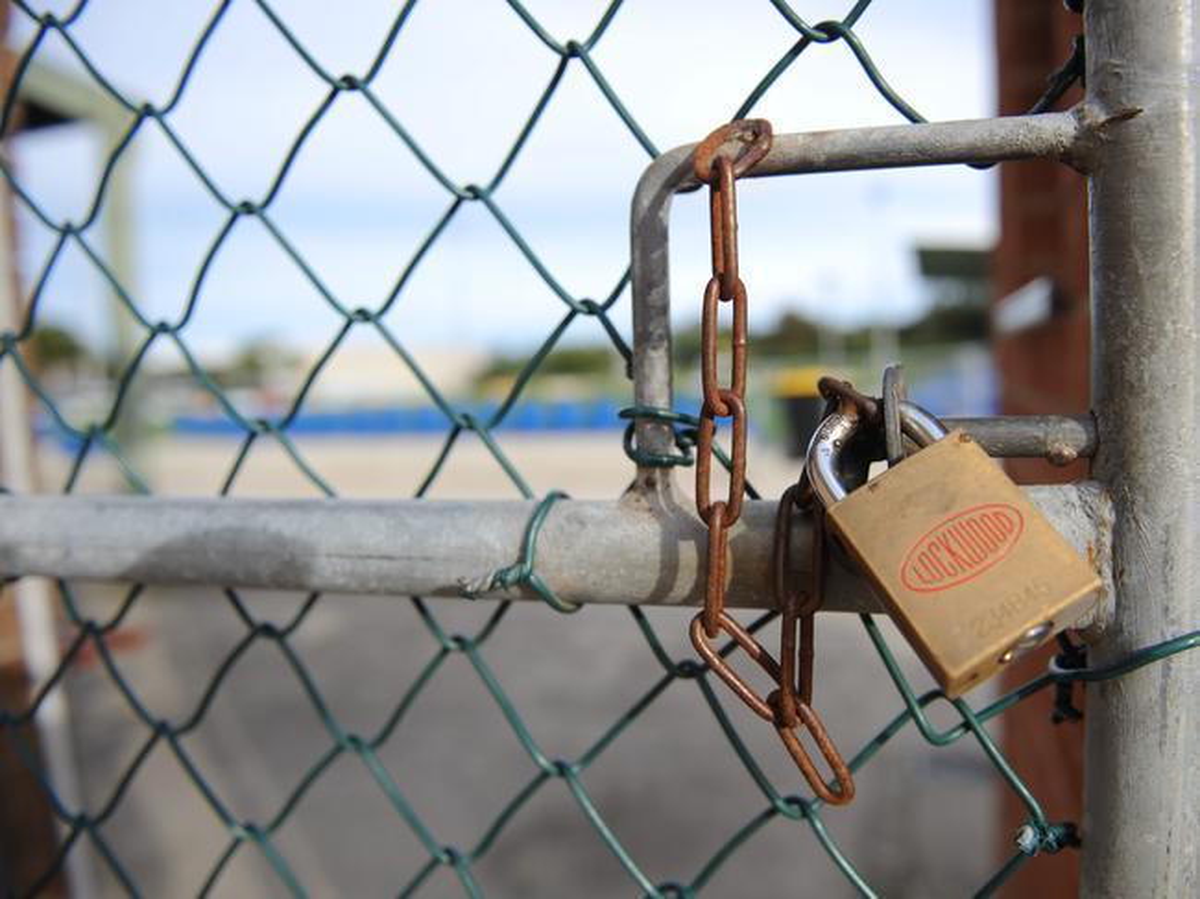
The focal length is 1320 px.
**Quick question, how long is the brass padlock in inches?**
Roughly 2.9 in.

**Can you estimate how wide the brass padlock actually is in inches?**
1.7 in or so.

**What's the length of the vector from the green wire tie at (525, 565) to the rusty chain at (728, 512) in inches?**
About 2.9 in apart.

